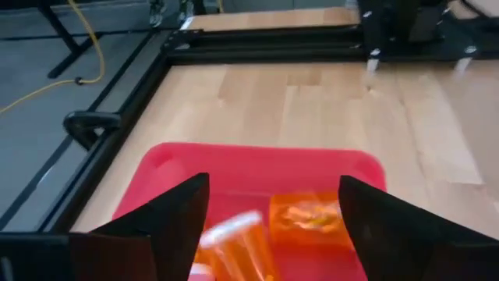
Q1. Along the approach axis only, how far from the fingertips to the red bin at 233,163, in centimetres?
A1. 10.1cm.

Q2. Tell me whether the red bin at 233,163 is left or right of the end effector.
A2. Left.

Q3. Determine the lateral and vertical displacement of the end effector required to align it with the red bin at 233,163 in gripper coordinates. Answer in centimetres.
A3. 2.6cm left / 3.5cm down.

